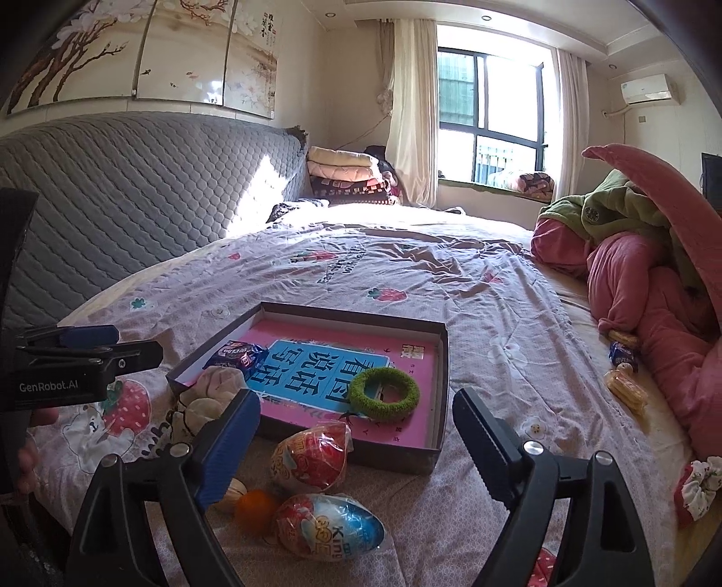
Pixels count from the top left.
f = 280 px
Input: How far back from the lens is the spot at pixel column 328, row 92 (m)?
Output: 2.228 metres.
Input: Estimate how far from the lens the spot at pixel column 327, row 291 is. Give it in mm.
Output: 560 millimetres.
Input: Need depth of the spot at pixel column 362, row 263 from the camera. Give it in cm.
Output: 69.2 centimetres.
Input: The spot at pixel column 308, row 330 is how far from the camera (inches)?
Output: 16.9 inches.
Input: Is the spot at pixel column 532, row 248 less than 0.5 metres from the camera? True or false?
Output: False.
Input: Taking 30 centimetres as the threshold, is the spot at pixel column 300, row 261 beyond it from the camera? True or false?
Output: True.
